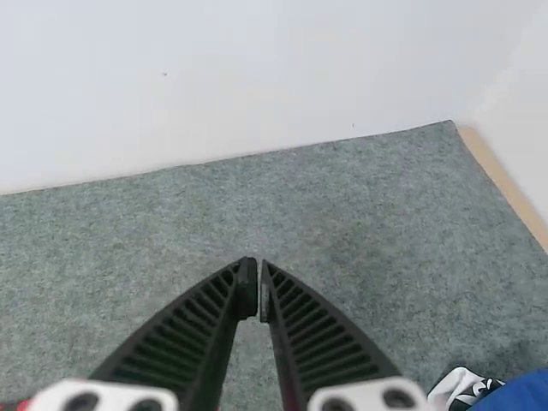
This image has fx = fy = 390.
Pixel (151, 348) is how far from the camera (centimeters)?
The depth is 8.7 centimeters.
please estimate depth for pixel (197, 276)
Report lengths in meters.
0.394 meters.
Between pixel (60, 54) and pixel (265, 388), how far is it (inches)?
Best guess: 13.4 inches.
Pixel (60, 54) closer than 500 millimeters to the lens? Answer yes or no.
Yes
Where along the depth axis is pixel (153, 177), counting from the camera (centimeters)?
Its depth is about 45.8 centimeters.
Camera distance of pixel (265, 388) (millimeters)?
The camera is 342 millimeters from pixel (265, 388).
